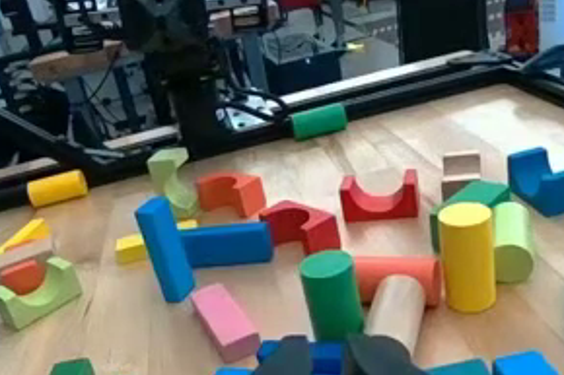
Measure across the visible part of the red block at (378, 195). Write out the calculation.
Real span ≈ 5.9 cm
Opposite edges: (340, 200), (416, 192)
Apparent span = sqrt((416 - 340)^2 + (200 - 192)^2) = 76 px
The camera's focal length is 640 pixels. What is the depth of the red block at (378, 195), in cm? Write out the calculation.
Distance = focal length * real span / apparent span = 640 * 5.9 / 76 = 49.7 cm
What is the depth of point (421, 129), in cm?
66.7
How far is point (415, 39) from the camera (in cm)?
173.8
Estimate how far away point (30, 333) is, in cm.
45.6
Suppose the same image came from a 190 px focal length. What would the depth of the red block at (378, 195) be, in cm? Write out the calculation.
Distance = focal length * real span / apparent span = 190 * 5.9 / 76 = 14.8 cm
